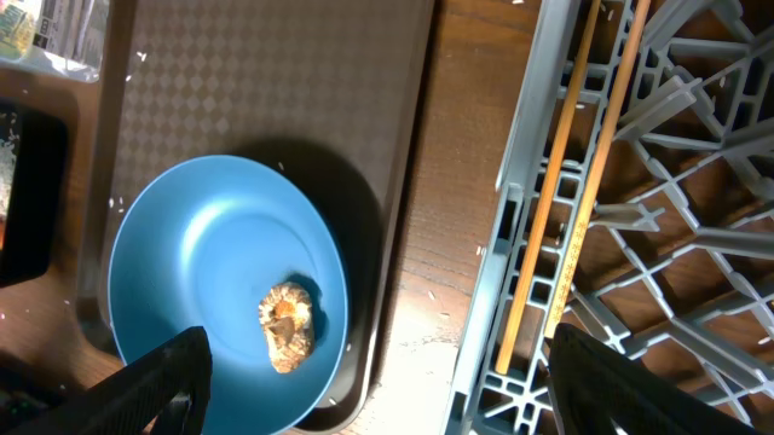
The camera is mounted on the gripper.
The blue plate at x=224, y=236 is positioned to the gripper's left.
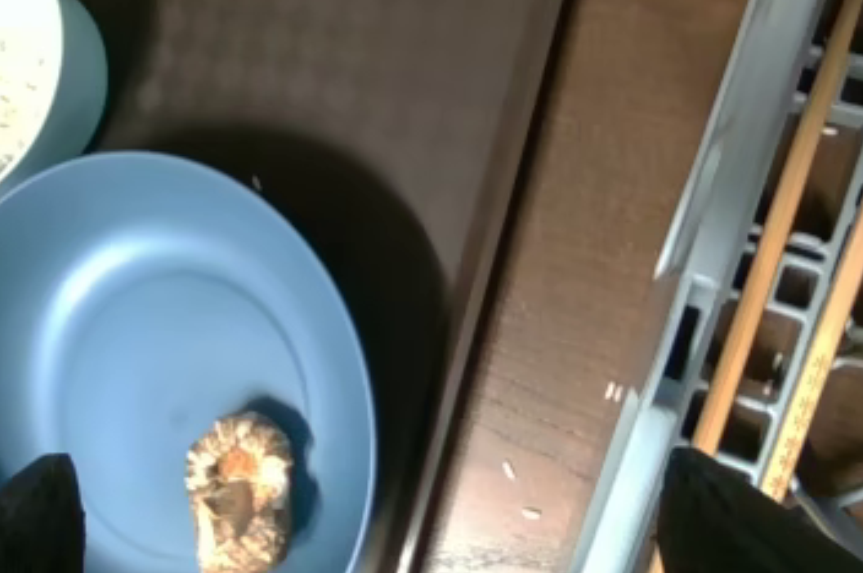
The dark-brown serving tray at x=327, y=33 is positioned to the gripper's left.
